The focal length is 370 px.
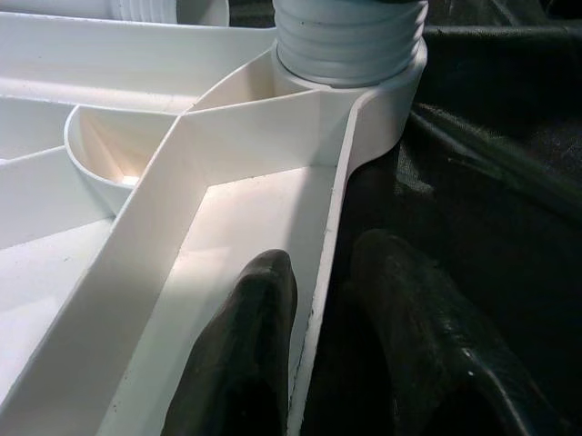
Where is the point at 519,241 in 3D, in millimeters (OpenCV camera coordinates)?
(81, 9, 130)

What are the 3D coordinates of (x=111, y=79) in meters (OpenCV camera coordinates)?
(-0.098, -0.076, 0.204)

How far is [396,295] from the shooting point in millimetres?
72

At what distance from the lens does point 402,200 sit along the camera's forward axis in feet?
0.49

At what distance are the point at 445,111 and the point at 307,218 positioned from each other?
89mm

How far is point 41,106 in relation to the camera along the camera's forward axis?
0.495 feet

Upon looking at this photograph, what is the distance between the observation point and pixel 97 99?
0.669 ft

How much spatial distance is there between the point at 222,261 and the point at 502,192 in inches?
4.39

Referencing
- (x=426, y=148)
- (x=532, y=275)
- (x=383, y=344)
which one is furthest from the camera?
(x=426, y=148)

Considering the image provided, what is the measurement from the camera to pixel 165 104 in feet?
0.66

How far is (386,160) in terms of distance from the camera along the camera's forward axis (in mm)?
162

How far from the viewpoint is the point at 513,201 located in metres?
0.14

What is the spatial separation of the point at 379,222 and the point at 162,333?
89 mm

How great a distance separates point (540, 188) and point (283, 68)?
0.364ft

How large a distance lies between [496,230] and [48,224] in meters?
0.17

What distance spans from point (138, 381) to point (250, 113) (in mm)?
99

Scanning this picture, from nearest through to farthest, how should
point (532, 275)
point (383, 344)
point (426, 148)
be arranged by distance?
point (383, 344), point (532, 275), point (426, 148)

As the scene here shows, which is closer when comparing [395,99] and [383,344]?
[383,344]

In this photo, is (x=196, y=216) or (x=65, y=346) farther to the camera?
(x=196, y=216)

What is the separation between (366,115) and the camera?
137 mm

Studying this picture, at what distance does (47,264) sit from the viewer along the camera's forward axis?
14.1cm

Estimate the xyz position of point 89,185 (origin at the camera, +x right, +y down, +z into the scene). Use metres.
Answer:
(-0.078, -0.012, 0.144)
